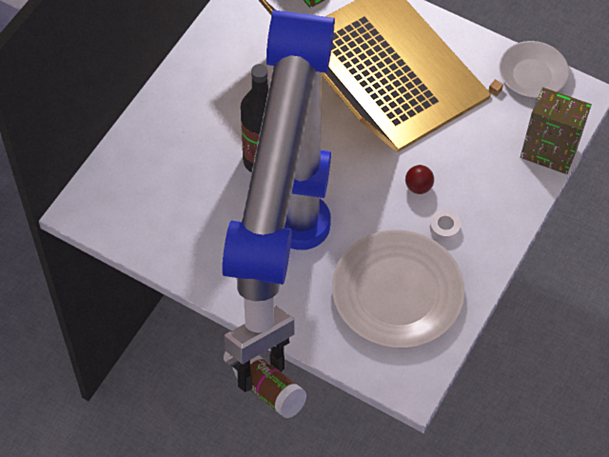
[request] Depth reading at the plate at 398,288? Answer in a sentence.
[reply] In camera coordinates, the plate at 398,288 has a depth of 2.76 m.
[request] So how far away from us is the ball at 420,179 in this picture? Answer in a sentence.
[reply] Relative to the camera, the ball at 420,179 sits at a depth of 2.82 m.
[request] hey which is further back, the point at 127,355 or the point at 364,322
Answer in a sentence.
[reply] Between the point at 127,355 and the point at 364,322, the object deeper in the scene is the point at 127,355.
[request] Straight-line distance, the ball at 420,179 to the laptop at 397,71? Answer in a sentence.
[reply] The laptop at 397,71 lies at a distance from the ball at 420,179 of about 0.29 m.
